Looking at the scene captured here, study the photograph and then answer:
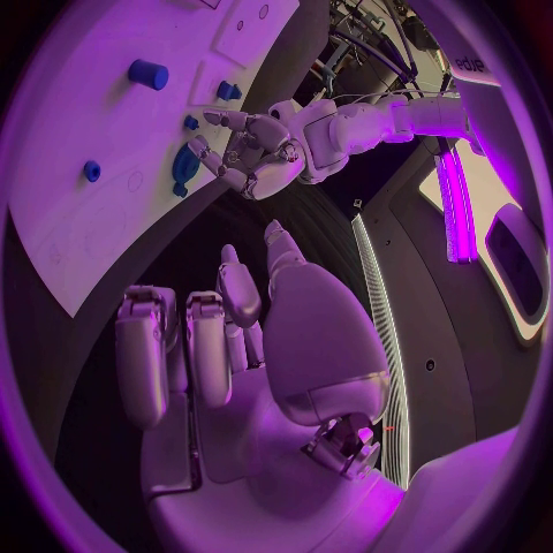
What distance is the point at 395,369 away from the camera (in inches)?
43.80

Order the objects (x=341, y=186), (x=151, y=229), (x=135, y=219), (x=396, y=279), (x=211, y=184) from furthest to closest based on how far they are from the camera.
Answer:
1. (x=341, y=186)
2. (x=396, y=279)
3. (x=211, y=184)
4. (x=151, y=229)
5. (x=135, y=219)

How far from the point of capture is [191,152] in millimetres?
199

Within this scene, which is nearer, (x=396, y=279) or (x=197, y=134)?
(x=197, y=134)

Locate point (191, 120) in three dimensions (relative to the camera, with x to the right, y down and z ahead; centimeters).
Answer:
(-11.3, -17.5, 15.9)

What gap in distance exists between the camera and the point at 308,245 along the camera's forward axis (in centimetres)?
127.7

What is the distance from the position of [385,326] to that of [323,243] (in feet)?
3.459

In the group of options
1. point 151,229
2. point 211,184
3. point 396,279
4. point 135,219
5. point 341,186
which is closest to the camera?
point 135,219

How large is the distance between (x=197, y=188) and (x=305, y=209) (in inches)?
56.28

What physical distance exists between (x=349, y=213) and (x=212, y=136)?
3161mm

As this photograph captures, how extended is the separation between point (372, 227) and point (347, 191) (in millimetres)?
747

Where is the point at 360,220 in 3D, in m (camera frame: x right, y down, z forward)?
(1.711, -0.868, 2.682)

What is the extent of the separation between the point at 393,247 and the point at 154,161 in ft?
8.182

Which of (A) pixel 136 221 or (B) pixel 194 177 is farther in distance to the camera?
(B) pixel 194 177

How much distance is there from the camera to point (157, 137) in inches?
5.14

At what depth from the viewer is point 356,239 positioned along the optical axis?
8.393 ft

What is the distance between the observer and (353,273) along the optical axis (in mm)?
1774

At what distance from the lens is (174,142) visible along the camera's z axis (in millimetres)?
164

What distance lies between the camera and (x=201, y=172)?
0.286 m

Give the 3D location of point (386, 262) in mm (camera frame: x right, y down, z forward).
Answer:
(1583, -156, 1812)

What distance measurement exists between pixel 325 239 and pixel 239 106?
1.476m

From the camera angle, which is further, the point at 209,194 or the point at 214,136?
the point at 209,194

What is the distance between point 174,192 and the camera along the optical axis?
23.0cm
